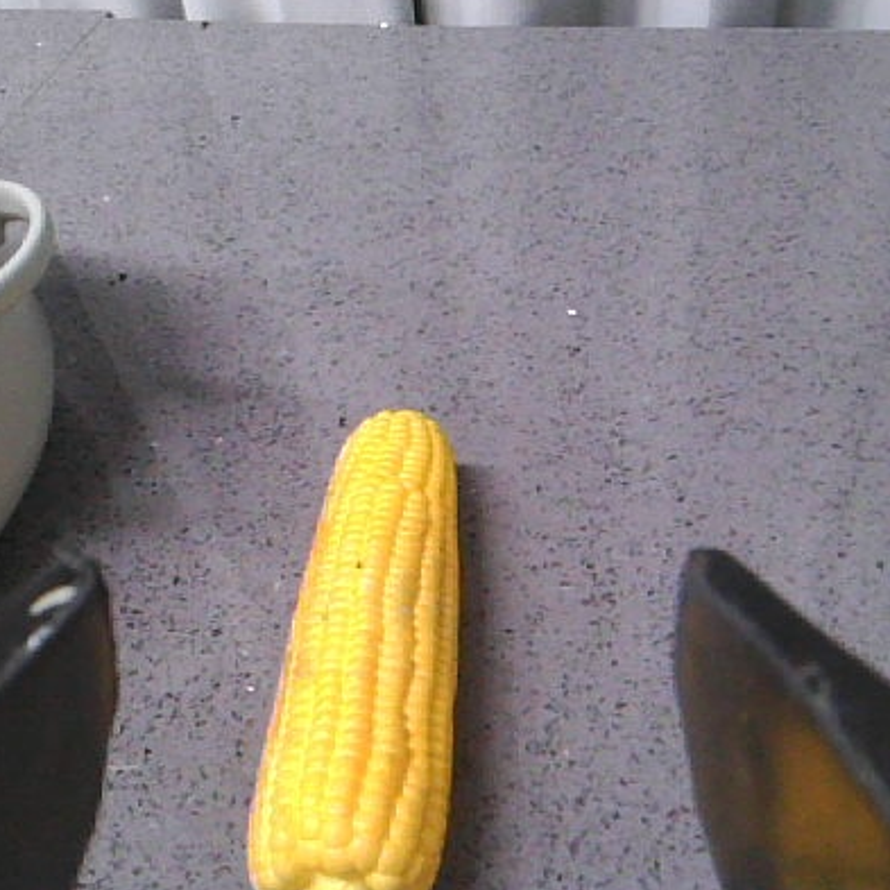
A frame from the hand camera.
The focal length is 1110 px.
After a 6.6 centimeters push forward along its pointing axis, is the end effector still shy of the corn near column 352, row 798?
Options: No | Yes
Yes
